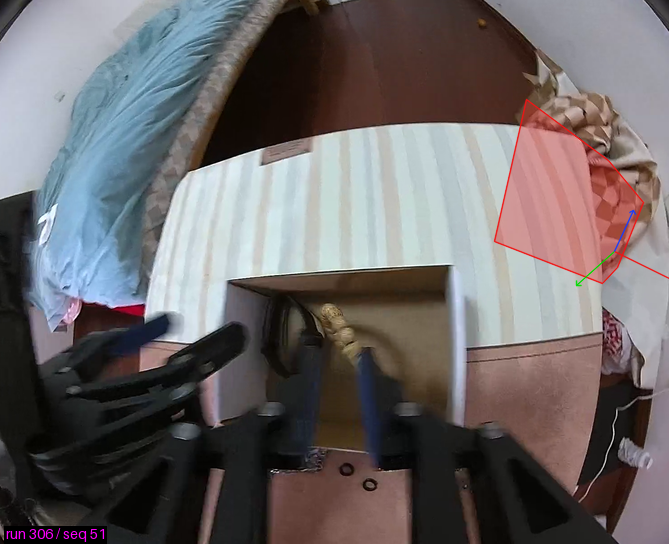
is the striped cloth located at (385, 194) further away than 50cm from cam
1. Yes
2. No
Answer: 2. No
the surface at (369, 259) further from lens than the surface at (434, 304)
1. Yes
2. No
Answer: 1. Yes
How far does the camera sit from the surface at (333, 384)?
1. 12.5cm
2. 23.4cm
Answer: 2. 23.4cm
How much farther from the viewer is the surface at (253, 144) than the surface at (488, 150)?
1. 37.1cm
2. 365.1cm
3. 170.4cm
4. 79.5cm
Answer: 4. 79.5cm
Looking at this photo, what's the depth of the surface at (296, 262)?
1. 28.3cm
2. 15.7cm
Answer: 1. 28.3cm
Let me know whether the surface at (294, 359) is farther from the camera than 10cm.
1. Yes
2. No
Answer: 1. Yes
